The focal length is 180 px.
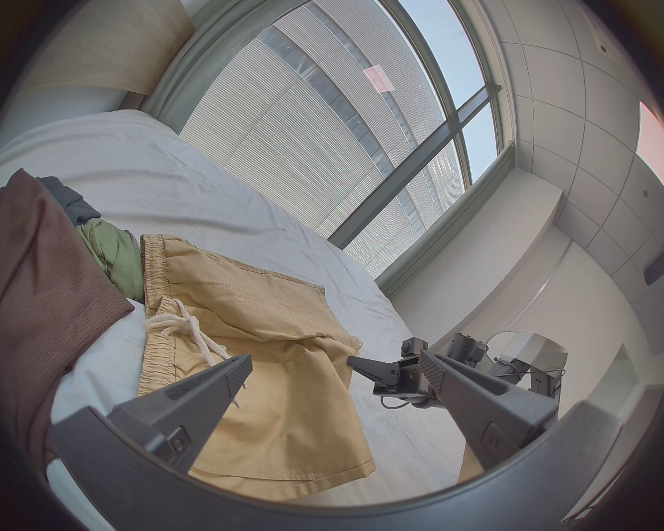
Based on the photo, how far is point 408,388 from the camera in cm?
18.6

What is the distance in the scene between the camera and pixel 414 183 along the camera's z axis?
4.774 feet

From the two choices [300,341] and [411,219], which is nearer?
[300,341]

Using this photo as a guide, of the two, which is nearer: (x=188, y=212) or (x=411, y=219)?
(x=188, y=212)

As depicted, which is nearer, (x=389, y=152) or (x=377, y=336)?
(x=377, y=336)

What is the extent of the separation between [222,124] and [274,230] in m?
0.730

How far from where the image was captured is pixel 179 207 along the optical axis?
1.025 feet

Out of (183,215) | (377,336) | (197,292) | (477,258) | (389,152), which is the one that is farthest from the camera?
(477,258)

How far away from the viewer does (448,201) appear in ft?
5.841

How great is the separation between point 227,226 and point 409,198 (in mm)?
1603

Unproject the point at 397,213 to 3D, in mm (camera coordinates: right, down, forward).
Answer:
(636, -504, 1592)

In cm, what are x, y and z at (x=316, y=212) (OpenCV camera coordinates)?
(-10.8, -42.0, 134.6)

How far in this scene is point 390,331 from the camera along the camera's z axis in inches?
32.12

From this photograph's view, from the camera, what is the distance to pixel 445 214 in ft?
5.413

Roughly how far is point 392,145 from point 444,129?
22.13 inches

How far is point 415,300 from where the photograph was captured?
1921mm

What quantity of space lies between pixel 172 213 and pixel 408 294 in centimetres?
215.5

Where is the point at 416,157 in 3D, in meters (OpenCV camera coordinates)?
(0.711, -0.901, 1.246)

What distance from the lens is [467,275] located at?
1692mm

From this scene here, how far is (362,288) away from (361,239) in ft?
2.353

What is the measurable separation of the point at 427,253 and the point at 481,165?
1359mm

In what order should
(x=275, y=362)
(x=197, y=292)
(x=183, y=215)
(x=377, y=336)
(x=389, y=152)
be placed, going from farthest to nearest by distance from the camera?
(x=389, y=152)
(x=377, y=336)
(x=183, y=215)
(x=275, y=362)
(x=197, y=292)

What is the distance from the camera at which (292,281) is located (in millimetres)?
475
